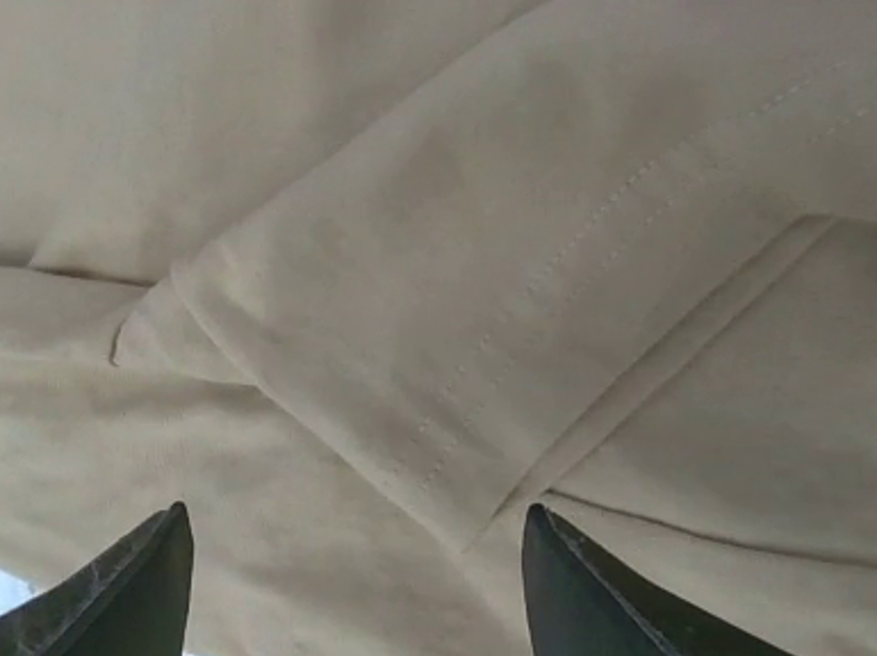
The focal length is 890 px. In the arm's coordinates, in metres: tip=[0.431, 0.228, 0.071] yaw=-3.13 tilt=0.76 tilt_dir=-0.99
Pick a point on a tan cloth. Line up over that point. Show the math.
Tan cloth: at (354, 208)
Where the gripper would land: (467, 452)
Offset right in the picture ≈ -0.026 m
Offset up in the picture ≈ 0.052 m
Picture right, in the arm's axes = (cos(yaw), sin(yaw)) = (cos(-3.13), sin(-3.13)) = (-1.000, -0.012)
Picture up, in the arm's axes = (-sin(yaw), cos(yaw)) = (0.012, -1.000)
Move = offset right * picture right + offset up * picture up = -0.026 * (-1.000, -0.012) + 0.052 * (0.012, -1.000) = (0.027, -0.052) m
Target = tip + move = (0.431, 0.228) + (0.027, -0.052) = (0.458, 0.176) m
Distance to move = sqrt(0.027^2 + (-0.052)^2) = 0.059 m
Lined up before the move (within 0.02 m)? 0.059 >= 0.02, so no
